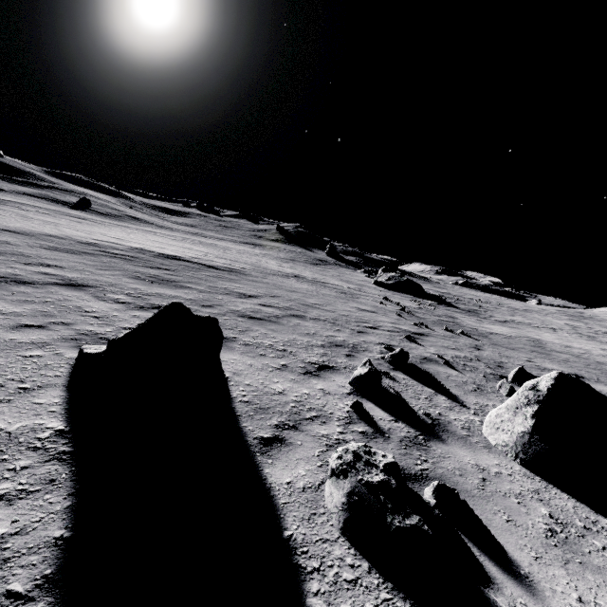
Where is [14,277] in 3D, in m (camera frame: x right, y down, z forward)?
(-6.40, -0.58, 6.73)

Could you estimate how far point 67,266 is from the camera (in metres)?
9.02

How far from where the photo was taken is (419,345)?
9867 millimetres

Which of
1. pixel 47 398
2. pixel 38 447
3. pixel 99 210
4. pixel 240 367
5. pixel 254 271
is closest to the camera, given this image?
pixel 38 447

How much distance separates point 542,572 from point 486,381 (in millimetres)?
5863

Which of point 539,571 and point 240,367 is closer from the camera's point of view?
point 539,571

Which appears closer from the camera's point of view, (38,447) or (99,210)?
(38,447)

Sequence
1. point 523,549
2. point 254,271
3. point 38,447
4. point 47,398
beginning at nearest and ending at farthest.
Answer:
point 38,447, point 523,549, point 47,398, point 254,271

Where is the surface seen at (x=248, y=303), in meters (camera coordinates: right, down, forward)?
(-1.83, -0.02, 9.99)

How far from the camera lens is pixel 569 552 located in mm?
2762

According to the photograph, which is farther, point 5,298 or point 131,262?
point 131,262

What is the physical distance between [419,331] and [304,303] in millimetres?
4822

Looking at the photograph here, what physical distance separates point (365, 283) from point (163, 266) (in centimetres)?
2703

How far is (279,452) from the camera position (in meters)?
3.12

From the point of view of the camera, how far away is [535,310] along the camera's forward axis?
49.3m

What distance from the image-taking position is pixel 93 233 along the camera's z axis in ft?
58.9

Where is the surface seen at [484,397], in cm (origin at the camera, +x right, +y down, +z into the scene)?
(386, 202, 649)

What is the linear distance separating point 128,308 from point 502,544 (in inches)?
276

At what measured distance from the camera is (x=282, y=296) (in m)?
12.8

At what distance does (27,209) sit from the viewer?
22719 millimetres

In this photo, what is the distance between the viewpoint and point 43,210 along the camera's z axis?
81.0 ft

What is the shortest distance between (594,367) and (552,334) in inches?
528

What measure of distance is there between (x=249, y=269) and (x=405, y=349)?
12.6 m
